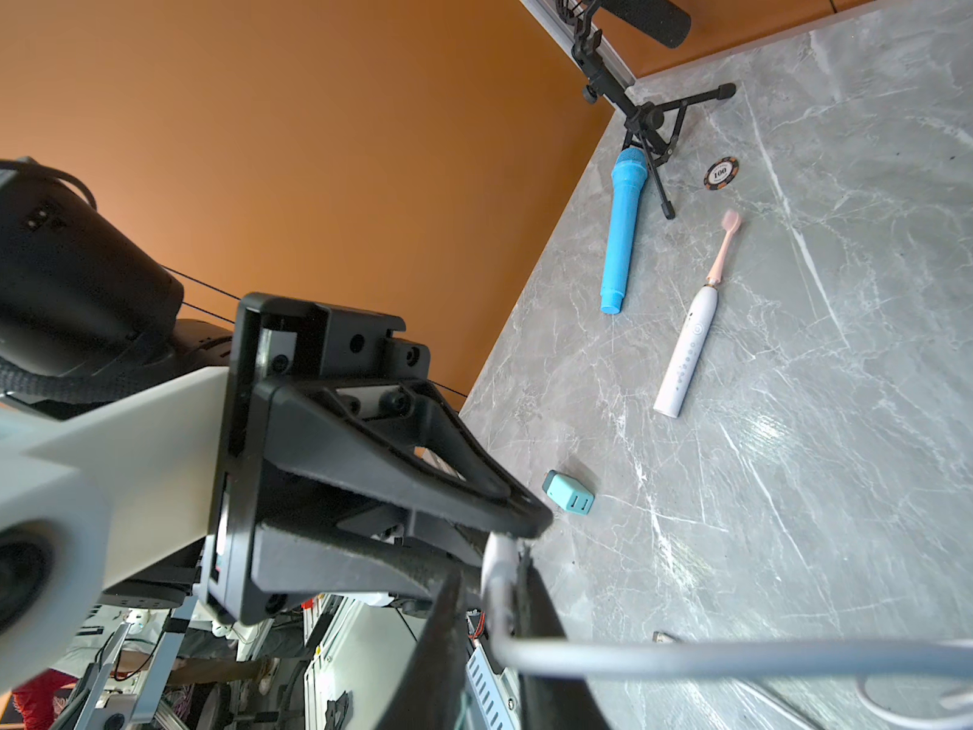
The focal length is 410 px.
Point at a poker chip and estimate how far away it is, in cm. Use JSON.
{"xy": [720, 173], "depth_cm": 49.5}
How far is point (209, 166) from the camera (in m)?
0.561
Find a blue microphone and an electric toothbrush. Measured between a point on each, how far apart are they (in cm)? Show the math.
Blue microphone: pixel (623, 234), depth ≈ 55.6 cm
Electric toothbrush: pixel (688, 354), depth ≈ 42.3 cm
Gap across the image ≈ 15.4 cm
Depth gap = 55.6 − 42.3 = 13.3 cm
Straight-line distance = √(gap across the image² + depth gap²) = √(15.4² + 13.3²) = 20.3 cm
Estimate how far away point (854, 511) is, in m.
0.296
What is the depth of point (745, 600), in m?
0.329
